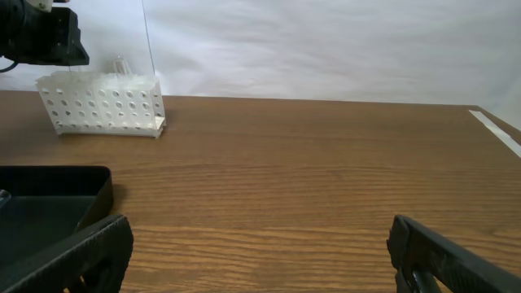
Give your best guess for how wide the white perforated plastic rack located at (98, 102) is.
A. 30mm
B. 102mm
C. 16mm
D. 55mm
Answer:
B
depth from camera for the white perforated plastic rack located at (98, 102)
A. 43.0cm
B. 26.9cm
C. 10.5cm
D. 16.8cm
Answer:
A
